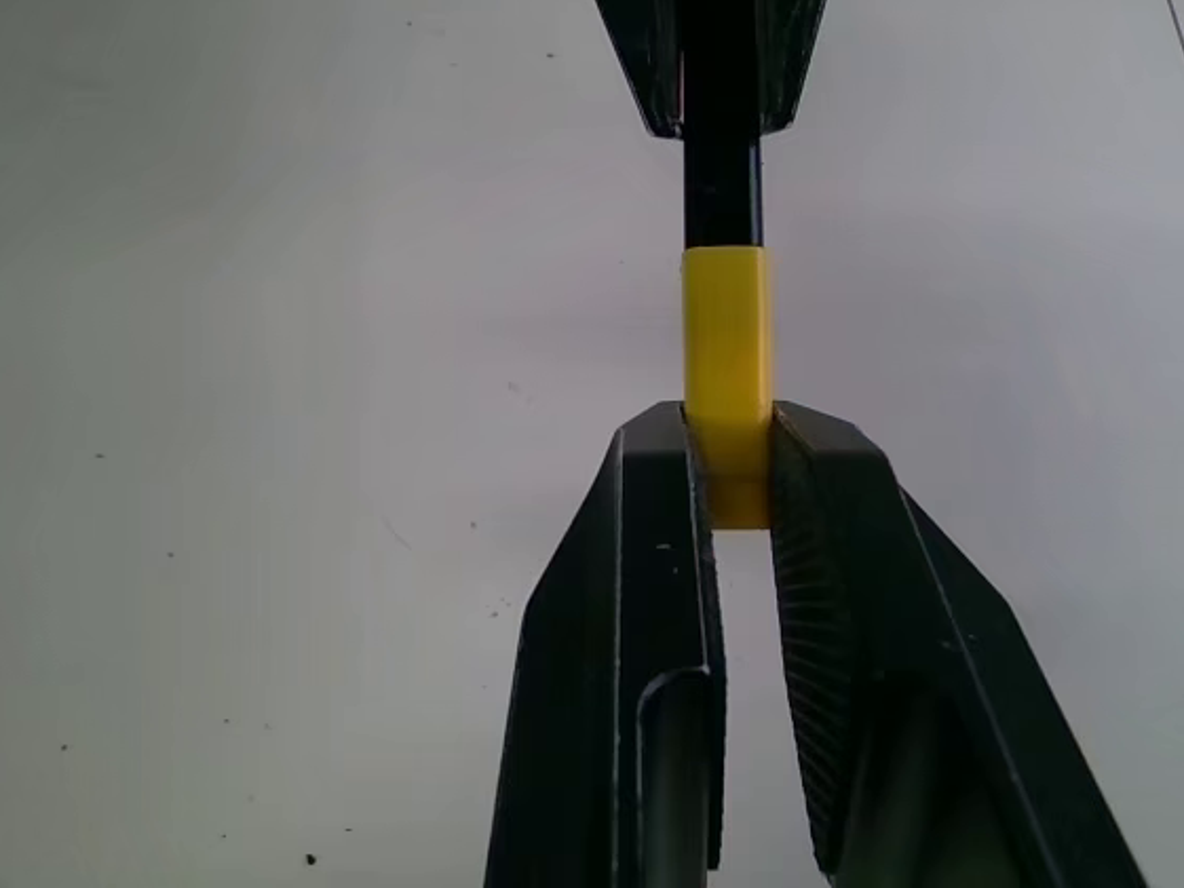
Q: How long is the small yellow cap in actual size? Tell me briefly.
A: around 1.2 in
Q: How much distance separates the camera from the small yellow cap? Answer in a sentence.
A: I'd say 3.7 in.
